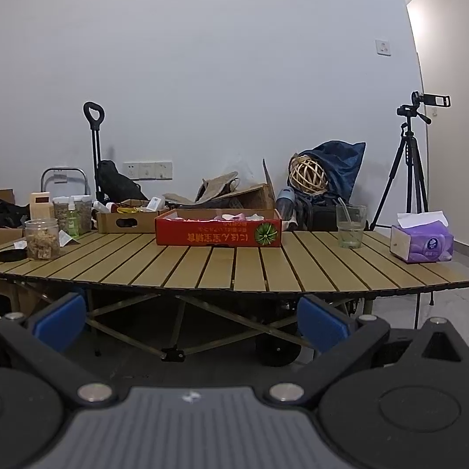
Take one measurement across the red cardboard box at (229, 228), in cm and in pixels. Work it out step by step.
Physical span ~ 32.2 cm
Edge pixels: (155, 228), (282, 228)
Span in pixels = 282 - 155 = 127 px
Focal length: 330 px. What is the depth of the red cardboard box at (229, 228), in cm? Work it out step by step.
Depth = focal length * physical span / span in pixels = 330 * 32.2 / 127 = 83.7 cm
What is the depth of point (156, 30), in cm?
151.1
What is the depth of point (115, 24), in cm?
153.1
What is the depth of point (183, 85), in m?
1.54
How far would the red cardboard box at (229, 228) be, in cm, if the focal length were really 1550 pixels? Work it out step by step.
Depth = focal length * physical span / span in pixels = 1550 * 32.2 / 127 = 393.0 cm
